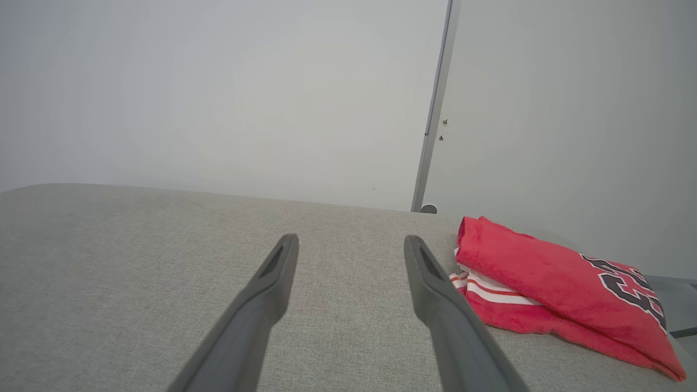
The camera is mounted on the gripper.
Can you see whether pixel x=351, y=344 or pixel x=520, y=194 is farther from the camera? pixel x=520, y=194
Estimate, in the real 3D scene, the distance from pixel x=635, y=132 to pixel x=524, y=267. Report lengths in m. 0.669
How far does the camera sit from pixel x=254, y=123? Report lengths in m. 0.627
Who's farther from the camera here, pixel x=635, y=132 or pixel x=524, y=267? pixel x=635, y=132
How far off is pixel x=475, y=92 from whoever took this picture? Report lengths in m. 0.609
